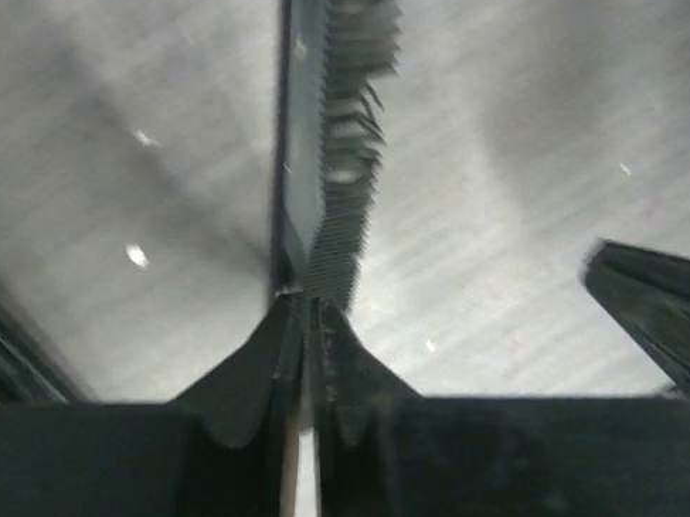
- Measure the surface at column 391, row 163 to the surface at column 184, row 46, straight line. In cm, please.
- Roughly 5.6cm
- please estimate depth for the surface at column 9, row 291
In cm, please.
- Roughly 13.0cm
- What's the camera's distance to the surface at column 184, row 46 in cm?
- Roughly 11.1cm
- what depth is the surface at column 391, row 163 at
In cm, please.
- Roughly 14.5cm
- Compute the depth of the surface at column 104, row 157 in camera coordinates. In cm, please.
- Roughly 11.9cm
